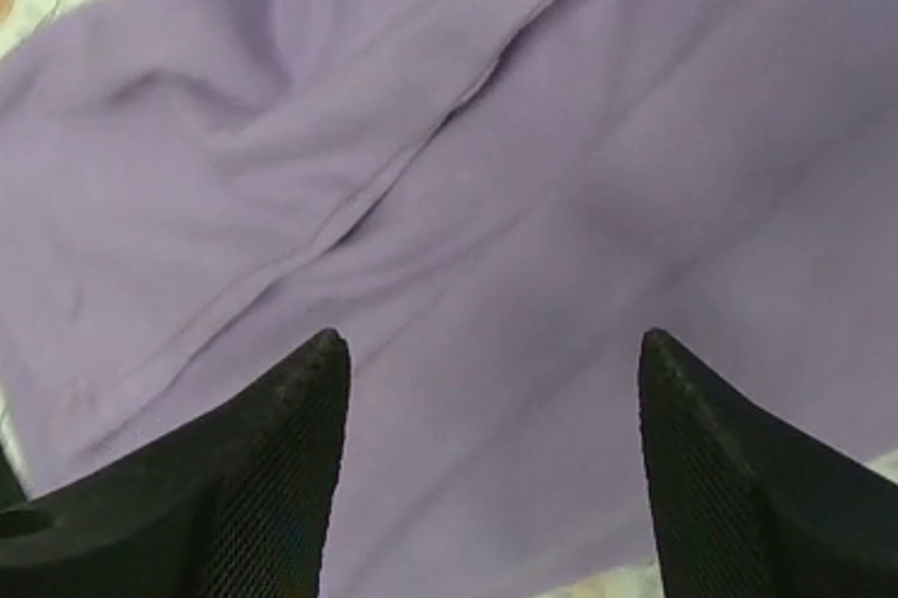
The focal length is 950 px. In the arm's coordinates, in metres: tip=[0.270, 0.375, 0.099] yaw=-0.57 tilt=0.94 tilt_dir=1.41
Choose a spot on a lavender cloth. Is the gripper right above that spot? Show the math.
Lavender cloth: pixel (894, 110)
Spot straight below the gripper: (664, 298)
Gap right in the image: about 0.050 m
Gap up in the image: about 0.042 m
Image right, in the arm's axes = (cos(yaw), sin(yaw)) = (cos(-0.57), sin(-0.57)) = (0.842, -0.540)
Image up, in the arm's axes = (-sin(yaw), cos(yaw)) = (0.540, 0.842)
Move = gap right * image right + gap up * image up = 0.050 * (0.842, -0.540) + 0.042 * (0.540, 0.842) = (0.065, 0.008) m
New position = tip + move = (0.270, 0.375) + (0.065, 0.008) = (0.335, 0.383) m
Distance to move = sqrt(0.065^2 + 0.008^2) = 0.065 m
Lined up (within 0.02 m)? 0.065 >= 0.02, so no
